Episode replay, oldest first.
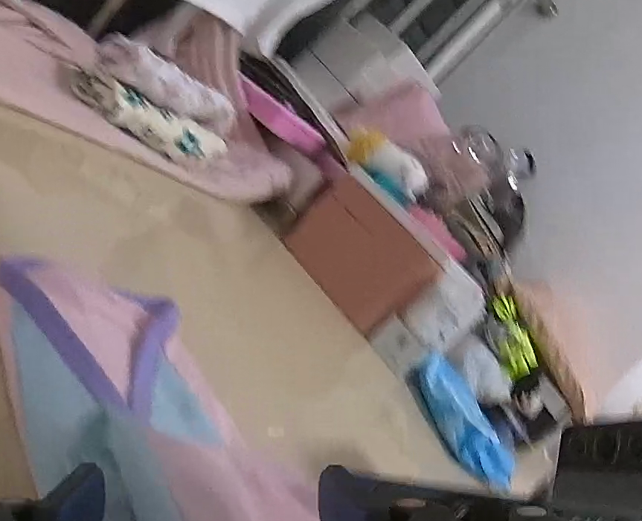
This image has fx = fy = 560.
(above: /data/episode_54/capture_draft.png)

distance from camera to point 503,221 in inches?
46.0in.
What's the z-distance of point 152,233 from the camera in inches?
17.6in.
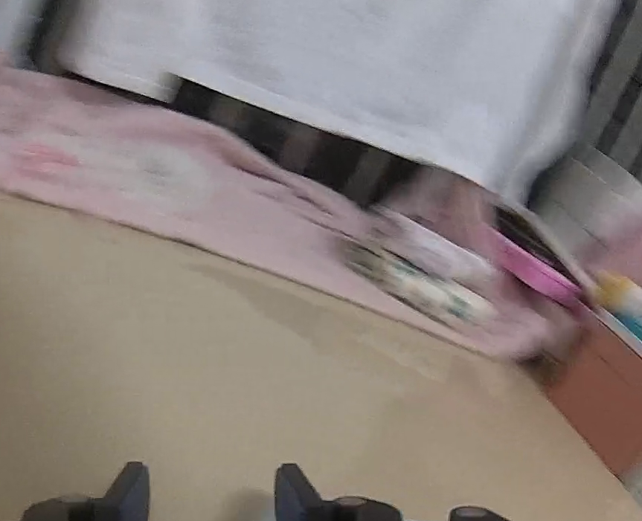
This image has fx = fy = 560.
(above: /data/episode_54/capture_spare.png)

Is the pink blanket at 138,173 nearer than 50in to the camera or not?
Yep.
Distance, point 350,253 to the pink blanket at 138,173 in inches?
12.4in.
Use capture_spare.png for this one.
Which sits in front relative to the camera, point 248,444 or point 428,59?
Point 248,444.
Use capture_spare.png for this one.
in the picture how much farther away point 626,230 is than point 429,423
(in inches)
16.8in.
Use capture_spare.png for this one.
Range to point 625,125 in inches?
42.7in.
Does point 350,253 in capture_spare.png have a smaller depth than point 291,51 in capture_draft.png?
Yep.
